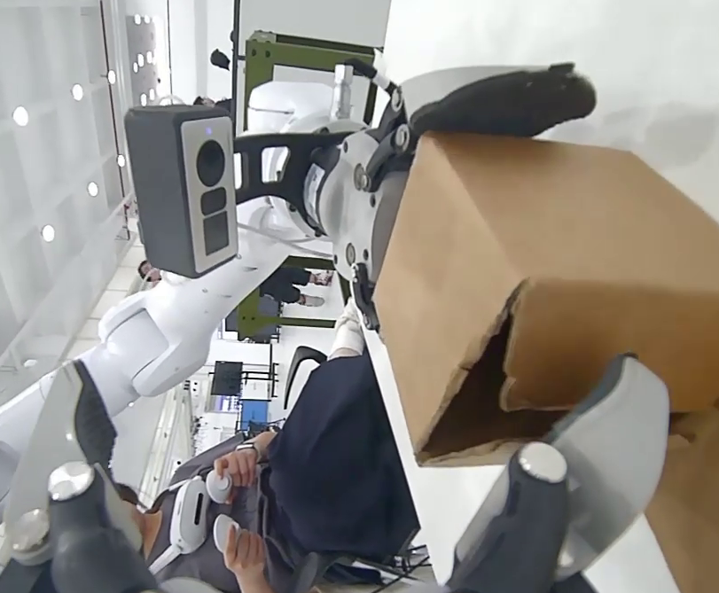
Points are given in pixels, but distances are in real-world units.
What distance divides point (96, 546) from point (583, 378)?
111 millimetres

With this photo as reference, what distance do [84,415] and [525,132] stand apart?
156 millimetres

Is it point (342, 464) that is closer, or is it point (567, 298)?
point (567, 298)

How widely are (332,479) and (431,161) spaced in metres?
0.57

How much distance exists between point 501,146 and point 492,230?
2.01 inches

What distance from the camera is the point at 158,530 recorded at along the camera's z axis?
3.024ft

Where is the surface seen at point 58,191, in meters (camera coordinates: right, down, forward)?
(-4.187, -1.469, 5.516)

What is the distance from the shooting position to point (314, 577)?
67.1cm

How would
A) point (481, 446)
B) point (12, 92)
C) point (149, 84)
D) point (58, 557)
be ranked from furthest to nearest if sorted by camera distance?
point (149, 84) → point (12, 92) → point (481, 446) → point (58, 557)

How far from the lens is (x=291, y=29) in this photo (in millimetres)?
1440

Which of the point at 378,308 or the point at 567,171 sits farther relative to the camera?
the point at 378,308

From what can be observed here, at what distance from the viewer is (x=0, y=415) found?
438mm

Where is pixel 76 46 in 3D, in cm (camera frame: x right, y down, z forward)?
(-400.7, -355.2, 574.3)

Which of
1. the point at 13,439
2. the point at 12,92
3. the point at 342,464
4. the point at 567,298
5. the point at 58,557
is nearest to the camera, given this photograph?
the point at 58,557

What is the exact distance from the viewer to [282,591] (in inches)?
31.40

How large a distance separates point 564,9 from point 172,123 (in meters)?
0.18

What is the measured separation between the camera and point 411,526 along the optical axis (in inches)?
27.58

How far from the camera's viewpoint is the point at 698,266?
10.7cm

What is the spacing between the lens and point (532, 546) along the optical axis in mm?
63

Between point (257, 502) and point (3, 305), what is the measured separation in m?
5.53

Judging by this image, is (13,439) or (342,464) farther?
(342,464)

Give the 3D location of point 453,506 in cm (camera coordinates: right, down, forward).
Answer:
(6.3, 14.4, 28.1)

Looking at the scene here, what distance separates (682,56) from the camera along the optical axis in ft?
0.47
